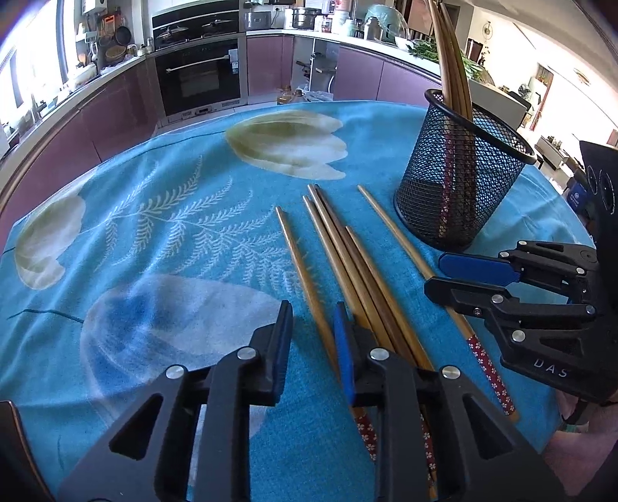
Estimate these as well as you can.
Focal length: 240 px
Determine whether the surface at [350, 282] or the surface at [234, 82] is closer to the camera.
the surface at [350, 282]
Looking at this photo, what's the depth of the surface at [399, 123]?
26.4 cm
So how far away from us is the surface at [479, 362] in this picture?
11.0 cm
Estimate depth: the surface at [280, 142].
21.7 cm
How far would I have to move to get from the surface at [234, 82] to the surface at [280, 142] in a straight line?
216.1 cm
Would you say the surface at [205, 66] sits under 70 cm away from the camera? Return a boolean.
false
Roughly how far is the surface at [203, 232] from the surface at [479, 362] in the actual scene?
20.1 cm
